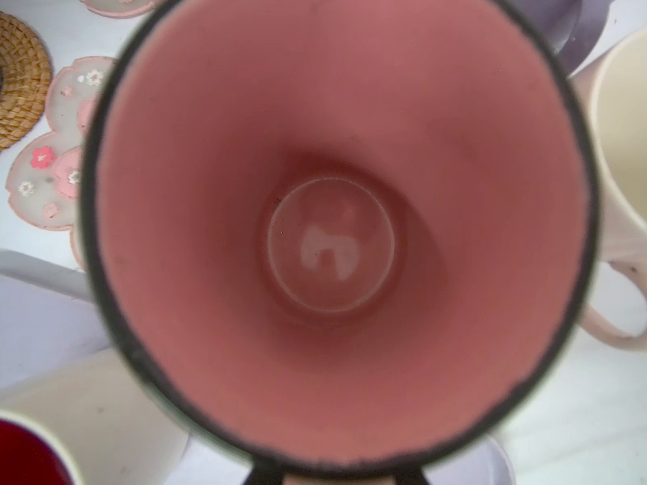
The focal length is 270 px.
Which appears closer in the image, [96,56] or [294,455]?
[294,455]

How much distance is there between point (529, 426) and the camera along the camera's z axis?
0.610 ft

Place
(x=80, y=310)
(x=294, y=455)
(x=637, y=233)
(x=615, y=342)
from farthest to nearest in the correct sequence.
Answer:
(x=80, y=310) > (x=615, y=342) > (x=637, y=233) > (x=294, y=455)

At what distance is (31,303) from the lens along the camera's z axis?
0.18 metres

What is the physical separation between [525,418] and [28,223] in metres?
0.36

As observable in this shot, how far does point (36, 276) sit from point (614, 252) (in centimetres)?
31.1

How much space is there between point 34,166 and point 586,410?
16.23 inches

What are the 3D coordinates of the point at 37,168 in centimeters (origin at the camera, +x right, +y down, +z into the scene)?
(-19.7, -4.8, 19.1)

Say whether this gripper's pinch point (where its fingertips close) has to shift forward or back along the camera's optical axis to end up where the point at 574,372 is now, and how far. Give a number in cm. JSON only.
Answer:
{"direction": "forward", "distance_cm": 9.3}

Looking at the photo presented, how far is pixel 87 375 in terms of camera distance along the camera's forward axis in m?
0.13

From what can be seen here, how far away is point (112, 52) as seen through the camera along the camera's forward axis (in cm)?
19.9

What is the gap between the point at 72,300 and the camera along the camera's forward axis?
181mm

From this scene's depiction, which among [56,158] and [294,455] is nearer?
[294,455]

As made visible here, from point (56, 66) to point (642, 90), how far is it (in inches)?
13.69

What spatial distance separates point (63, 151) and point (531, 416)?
365 mm

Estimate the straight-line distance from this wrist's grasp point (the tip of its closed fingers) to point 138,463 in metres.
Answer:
0.10

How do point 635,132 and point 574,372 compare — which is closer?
point 635,132

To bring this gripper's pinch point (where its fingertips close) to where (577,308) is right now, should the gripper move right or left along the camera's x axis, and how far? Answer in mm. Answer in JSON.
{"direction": "right", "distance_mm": 43}

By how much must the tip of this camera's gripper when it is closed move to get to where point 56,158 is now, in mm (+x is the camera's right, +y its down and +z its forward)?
(-187, -101, 95)

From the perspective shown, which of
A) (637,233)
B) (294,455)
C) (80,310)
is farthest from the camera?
(80,310)

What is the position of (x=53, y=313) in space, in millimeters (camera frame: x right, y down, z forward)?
(-173, 43, 181)

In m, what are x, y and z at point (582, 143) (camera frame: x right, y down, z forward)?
(0.048, -0.017, 0.048)

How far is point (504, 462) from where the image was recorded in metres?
0.17

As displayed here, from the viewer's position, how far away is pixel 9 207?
189 millimetres

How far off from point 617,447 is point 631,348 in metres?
0.14

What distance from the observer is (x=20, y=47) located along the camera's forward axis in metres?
0.20

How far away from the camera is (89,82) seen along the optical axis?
0.20 meters
